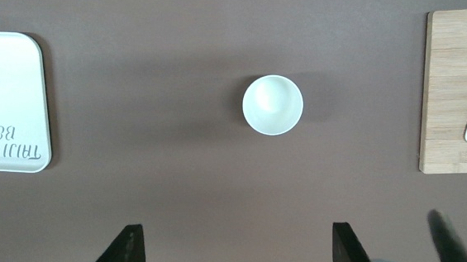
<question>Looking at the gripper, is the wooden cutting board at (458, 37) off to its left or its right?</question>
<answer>Right</answer>
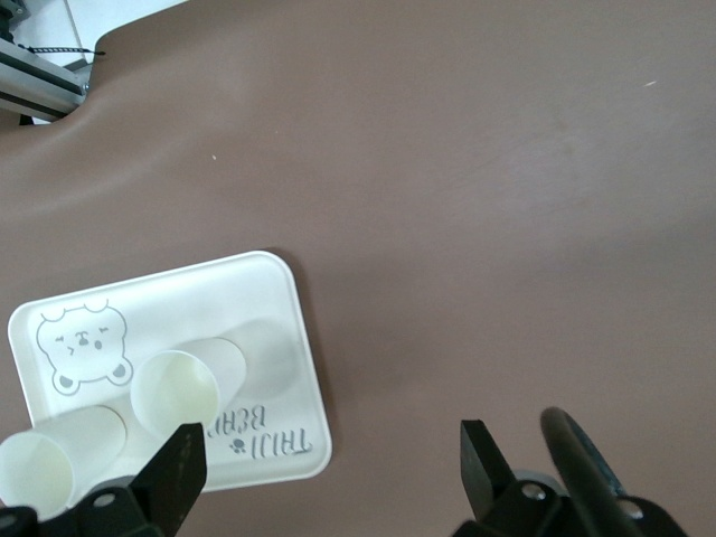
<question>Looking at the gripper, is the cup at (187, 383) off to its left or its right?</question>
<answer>Left</answer>
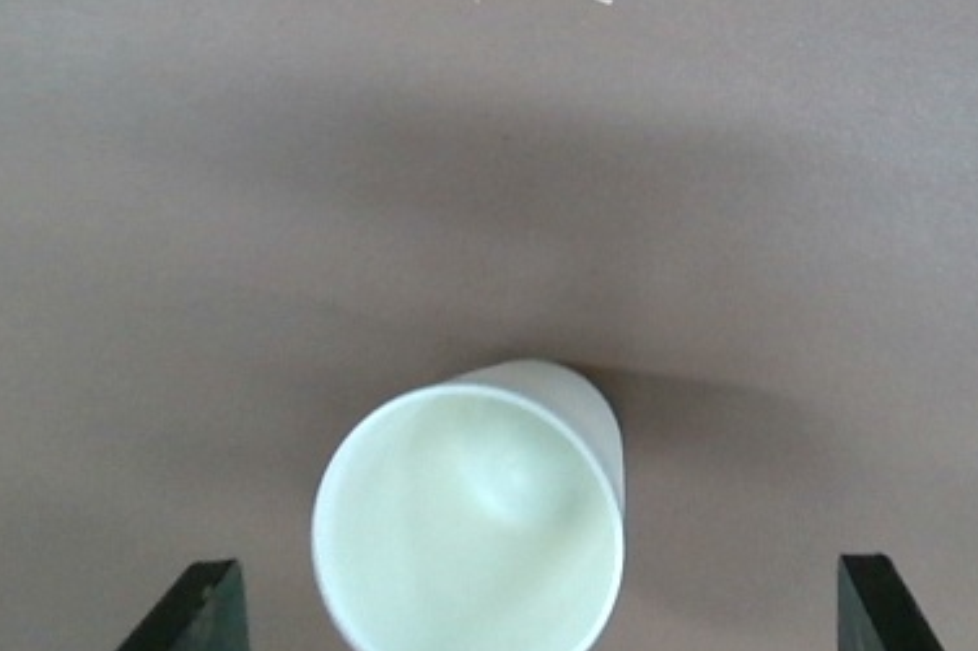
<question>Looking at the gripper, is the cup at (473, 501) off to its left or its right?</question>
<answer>Left</answer>
